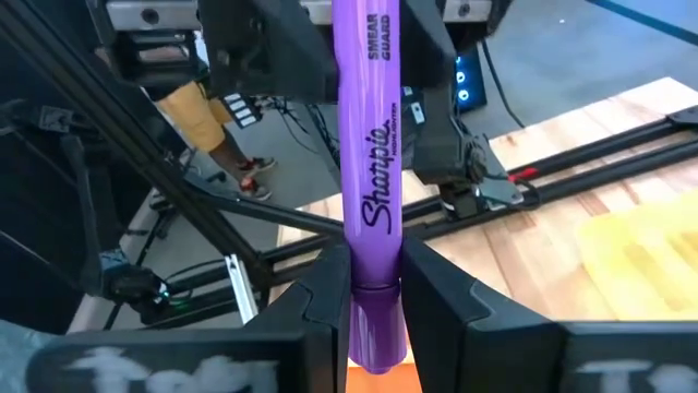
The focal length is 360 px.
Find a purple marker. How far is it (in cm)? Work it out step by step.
Location: (364, 18)
Endpoints: (342, 187), (401, 185)
Apparent span = √((401 - 342)² + (187 - 185)²) = 59 px
True span ≈ 1.5 cm
Distance from the camera = focal length · true span / apparent span = 360 · 1.5 / 59 = 9.2 cm
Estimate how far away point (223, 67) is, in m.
0.141
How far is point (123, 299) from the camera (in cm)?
62.6
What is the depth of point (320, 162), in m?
2.404
